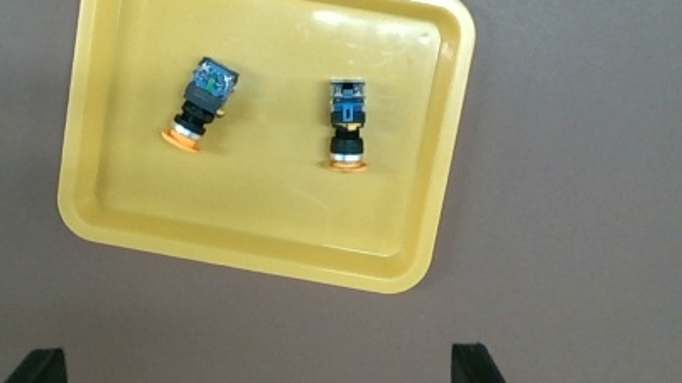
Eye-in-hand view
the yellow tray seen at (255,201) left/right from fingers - 2.8 centimetres left.
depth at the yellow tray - 59.4 centimetres.
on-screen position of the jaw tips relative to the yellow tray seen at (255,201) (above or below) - Below.
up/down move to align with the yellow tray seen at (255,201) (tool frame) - 6.5 centimetres down.
